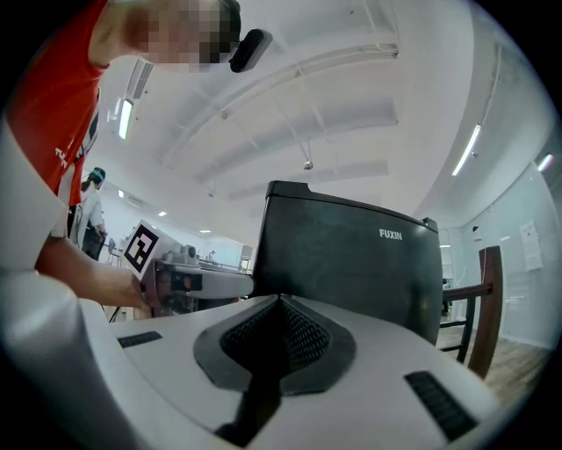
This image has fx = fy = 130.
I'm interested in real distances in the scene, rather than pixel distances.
What distance is there between the spot at 342,192 and the spot at 300,113? Reply in plain English.
Roughly 2.91 meters in a straight line.
The spot at 241,137 — depth? Reply in plain English.
It's 2.69 meters away.
Which object has the greater depth, the spot at 259,197 or the spot at 300,113? Reply in plain English.
Probably the spot at 259,197.
Looking at this photo, what's the depth of the spot at 378,139? Reply in plain English.
It's 2.16 meters away.
Which is the more distant of the spot at 312,129 and the spot at 351,130? Reply in plain English.
The spot at 312,129, I'd say.
If you measured straight from the spot at 259,197 to the spot at 351,130 with a ruler, what would you get? Reply in plain English.
Close to 3.82 meters.
What's the as-the-crow-flies distance from the spot at 378,139 to the spot at 312,129? Reply in plain English.
My estimate is 1.47 meters.
depth from camera for the spot at 342,192
Reply in plain English.
4.22 meters, roughly.
